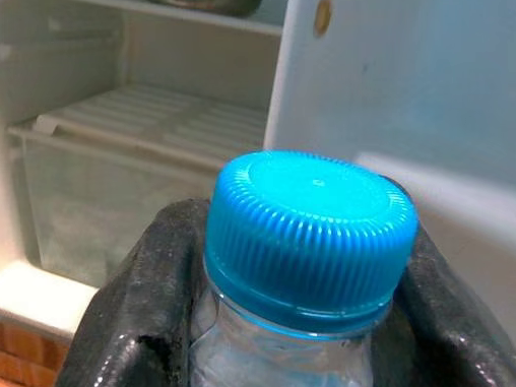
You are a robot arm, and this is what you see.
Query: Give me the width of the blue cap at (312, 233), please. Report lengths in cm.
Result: 3.2 cm or so.
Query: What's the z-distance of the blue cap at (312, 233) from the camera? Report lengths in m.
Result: The blue cap at (312, 233) sits about 0.057 m away.
